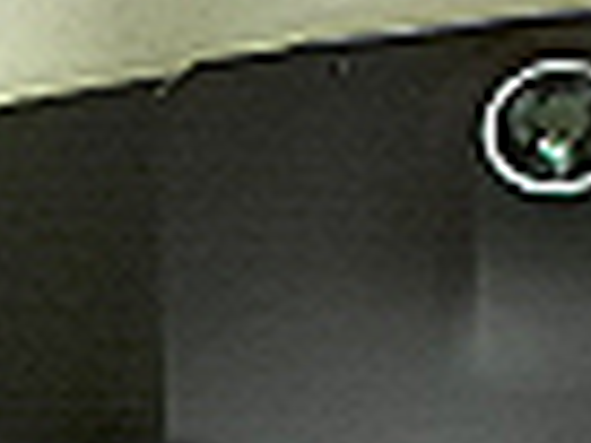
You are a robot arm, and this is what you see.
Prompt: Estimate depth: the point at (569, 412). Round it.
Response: 32 centimeters

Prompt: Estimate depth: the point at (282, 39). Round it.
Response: 65 centimeters

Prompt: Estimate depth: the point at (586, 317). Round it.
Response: 32 centimeters

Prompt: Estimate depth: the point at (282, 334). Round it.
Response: 34 centimeters

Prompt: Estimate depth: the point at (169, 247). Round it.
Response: 36 centimeters

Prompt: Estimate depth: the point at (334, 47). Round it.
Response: 35 centimeters

